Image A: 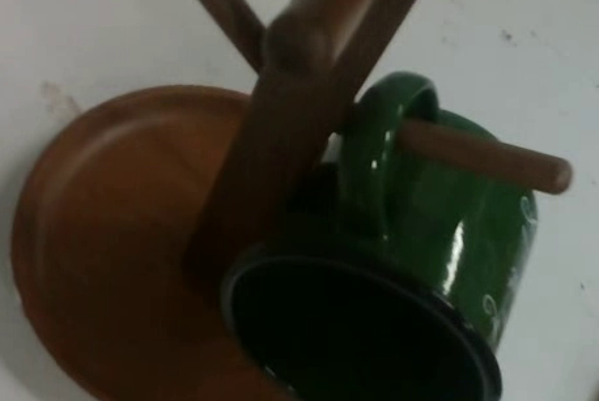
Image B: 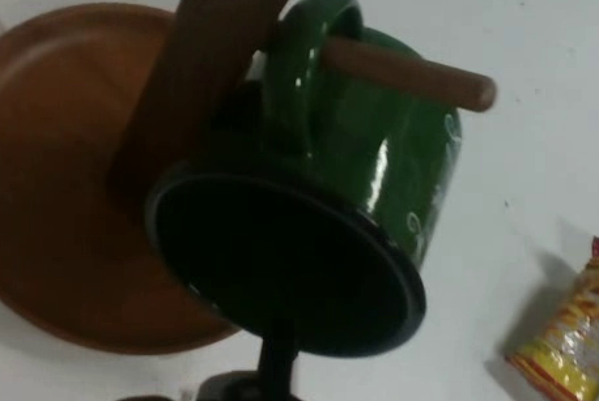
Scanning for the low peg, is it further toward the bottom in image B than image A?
no
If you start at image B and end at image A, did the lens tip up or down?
up
